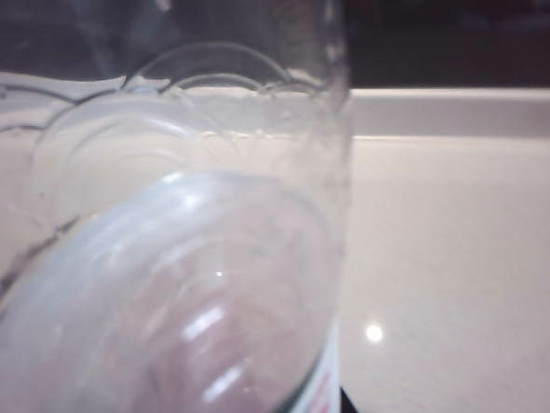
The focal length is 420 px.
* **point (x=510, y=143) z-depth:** 47.2 centimetres
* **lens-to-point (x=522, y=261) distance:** 29.8 centimetres
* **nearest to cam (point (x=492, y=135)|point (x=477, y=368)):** point (x=477, y=368)
